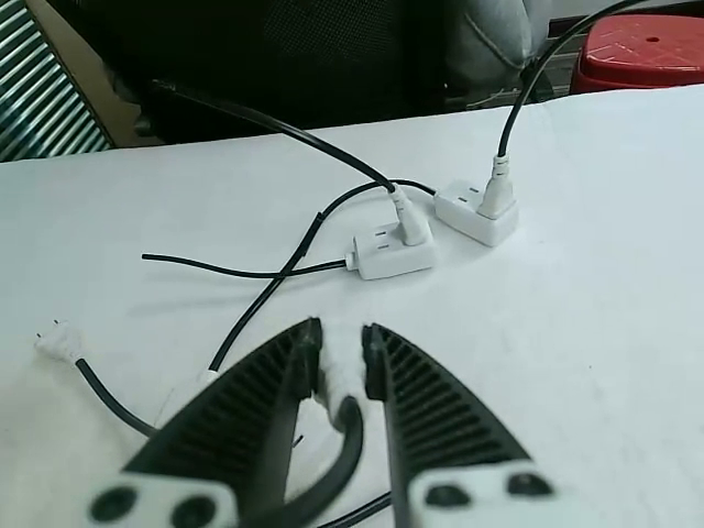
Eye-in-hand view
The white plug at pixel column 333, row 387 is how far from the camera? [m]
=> About 0.118 metres from the camera.
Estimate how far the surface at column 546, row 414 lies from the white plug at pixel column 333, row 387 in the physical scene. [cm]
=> Somewhere around 16.5 centimetres.
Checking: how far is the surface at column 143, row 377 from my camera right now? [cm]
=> It's about 29.9 centimetres away.
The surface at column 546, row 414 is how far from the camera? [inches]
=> The camera is 9.5 inches from the surface at column 546, row 414.
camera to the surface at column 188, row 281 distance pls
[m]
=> The depth is 0.350 metres.
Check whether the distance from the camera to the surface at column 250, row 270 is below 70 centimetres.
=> yep
